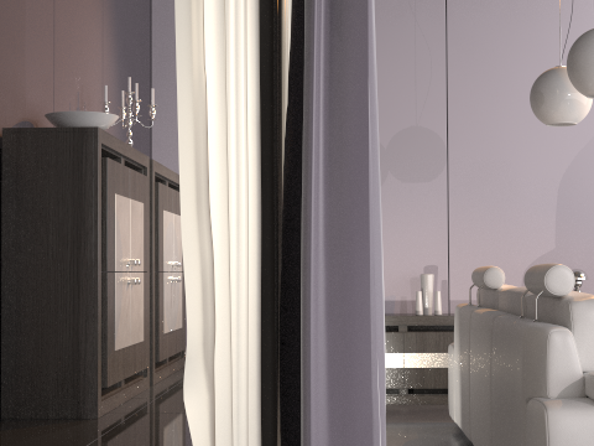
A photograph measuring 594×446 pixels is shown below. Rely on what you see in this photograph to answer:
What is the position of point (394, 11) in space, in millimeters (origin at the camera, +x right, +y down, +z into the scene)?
(654, -1421, 7407)

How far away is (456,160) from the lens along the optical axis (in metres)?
7.35

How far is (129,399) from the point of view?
4.60 metres

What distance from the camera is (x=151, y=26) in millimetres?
7473

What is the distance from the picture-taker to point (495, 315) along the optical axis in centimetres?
423

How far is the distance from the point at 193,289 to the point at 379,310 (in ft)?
2.22

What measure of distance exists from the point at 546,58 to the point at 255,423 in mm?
6177

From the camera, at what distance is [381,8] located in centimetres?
741

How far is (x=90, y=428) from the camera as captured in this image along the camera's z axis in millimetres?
3775

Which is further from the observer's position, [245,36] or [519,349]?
[519,349]

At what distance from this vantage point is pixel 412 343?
6.88 metres

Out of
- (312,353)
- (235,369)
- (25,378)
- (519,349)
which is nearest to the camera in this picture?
(235,369)

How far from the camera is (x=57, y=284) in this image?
4.04 metres

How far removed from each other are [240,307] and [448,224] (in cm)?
607

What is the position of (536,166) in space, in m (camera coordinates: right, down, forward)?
(1.60, -0.37, 7.32)

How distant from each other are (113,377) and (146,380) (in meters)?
0.79

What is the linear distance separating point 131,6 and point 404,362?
2791mm

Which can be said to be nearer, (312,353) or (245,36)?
(245,36)

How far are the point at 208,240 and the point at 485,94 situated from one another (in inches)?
251

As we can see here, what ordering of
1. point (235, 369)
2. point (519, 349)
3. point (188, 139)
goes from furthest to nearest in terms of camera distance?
1. point (519, 349)
2. point (235, 369)
3. point (188, 139)

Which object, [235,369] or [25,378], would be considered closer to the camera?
[235,369]

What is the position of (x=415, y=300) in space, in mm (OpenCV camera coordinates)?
(788, 517, 7315)

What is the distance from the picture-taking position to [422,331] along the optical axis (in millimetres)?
6952
